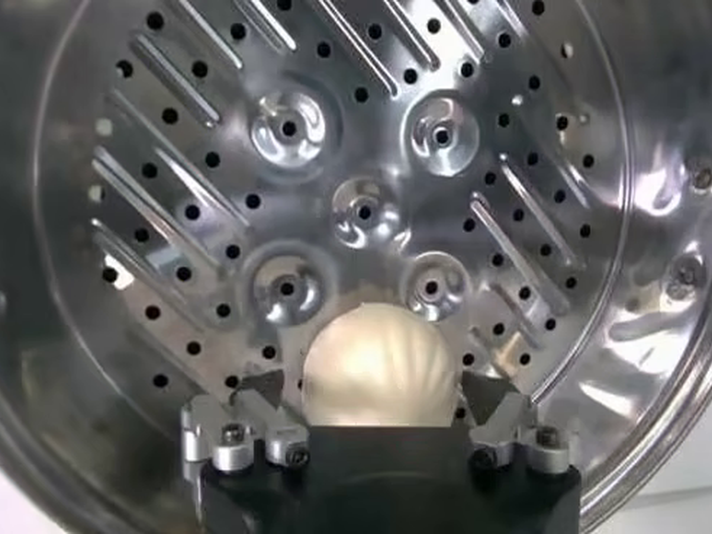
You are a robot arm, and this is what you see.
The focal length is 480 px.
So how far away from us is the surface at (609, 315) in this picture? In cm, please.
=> approx. 24.8 centimetres
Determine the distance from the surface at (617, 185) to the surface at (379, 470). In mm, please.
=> approx. 194 millimetres
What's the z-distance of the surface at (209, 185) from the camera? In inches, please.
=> approx. 8.2 inches
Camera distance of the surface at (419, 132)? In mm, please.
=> approx. 223 millimetres
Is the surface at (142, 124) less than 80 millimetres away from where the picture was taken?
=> no
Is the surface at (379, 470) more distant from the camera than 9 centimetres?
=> yes
